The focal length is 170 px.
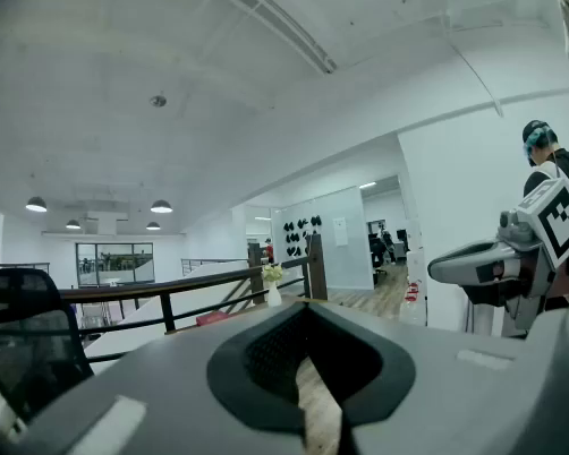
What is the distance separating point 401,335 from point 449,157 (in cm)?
178.6

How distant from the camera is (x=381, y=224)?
4.354 m

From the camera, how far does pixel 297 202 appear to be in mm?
4699

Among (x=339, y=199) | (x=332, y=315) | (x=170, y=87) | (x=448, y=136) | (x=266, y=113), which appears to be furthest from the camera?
(x=339, y=199)

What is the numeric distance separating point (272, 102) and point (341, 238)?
318.3 cm

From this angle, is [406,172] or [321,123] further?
[406,172]

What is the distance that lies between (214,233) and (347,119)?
13.560 ft

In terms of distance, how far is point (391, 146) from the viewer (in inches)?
116.81

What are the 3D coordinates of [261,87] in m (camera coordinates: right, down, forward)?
(-0.424, -2.254, 2.283)

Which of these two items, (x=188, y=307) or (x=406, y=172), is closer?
(x=188, y=307)

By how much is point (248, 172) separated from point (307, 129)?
1.308m

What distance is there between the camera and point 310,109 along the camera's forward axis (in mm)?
2026

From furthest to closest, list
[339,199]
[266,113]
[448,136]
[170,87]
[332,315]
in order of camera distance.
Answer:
[339,199] > [266,113] > [170,87] > [448,136] > [332,315]

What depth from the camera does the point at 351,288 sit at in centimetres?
366.2

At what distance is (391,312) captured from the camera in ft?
6.809

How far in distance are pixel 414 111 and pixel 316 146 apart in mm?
1159

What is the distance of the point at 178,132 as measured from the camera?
2.810 metres

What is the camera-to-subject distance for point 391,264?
15.811ft

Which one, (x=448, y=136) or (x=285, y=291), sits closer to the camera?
(x=448, y=136)

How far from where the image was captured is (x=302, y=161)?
83.67 inches

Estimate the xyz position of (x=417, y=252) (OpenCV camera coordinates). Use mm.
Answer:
(1903, 384, 2017)

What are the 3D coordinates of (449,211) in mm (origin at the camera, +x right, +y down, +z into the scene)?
(1383, -133, 1056)

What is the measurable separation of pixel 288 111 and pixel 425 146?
1986 mm
